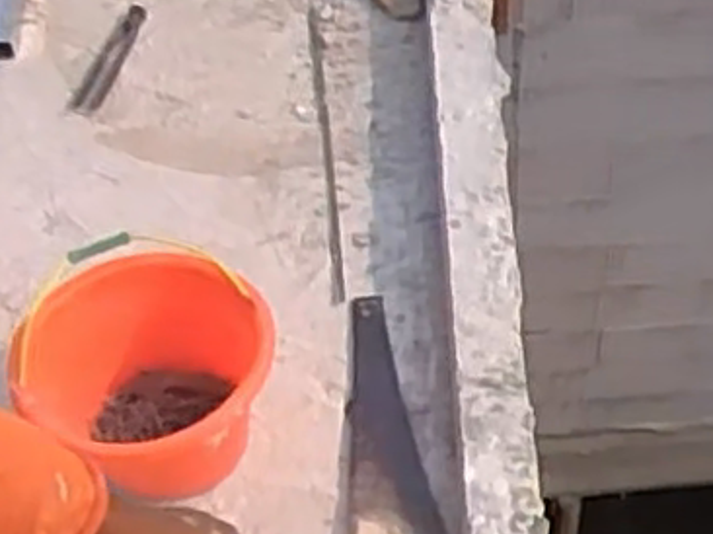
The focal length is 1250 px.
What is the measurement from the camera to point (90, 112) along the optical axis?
197.2 cm

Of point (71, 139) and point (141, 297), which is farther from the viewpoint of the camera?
point (71, 139)

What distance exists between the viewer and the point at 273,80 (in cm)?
197.9

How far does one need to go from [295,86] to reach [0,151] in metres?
0.440

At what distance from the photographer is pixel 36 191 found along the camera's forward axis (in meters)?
1.869

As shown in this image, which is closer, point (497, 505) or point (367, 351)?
point (497, 505)

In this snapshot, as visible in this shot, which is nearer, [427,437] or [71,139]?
[427,437]

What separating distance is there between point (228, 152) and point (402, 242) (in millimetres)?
320

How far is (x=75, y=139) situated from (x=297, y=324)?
1.618ft

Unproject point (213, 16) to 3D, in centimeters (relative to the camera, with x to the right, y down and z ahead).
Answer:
(-22.5, -39.9, 208.0)

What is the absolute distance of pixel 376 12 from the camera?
203.8 centimetres

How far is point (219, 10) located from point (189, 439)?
0.892 meters

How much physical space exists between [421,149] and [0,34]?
71.8 cm

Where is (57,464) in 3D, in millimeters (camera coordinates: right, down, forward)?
(-133, 89, 578)

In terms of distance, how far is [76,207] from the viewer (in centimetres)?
185.0

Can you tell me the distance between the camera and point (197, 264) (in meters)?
1.520

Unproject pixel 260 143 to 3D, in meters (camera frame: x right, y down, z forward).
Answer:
(-0.139, -0.182, 1.903)

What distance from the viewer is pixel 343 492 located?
4.980 ft

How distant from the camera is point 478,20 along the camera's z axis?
190.7 cm

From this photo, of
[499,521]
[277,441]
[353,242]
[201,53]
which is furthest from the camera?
[201,53]

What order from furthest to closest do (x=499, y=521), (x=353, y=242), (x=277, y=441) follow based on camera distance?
(x=353, y=242) → (x=277, y=441) → (x=499, y=521)

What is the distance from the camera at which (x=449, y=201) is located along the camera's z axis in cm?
169.1

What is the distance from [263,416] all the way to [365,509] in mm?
186
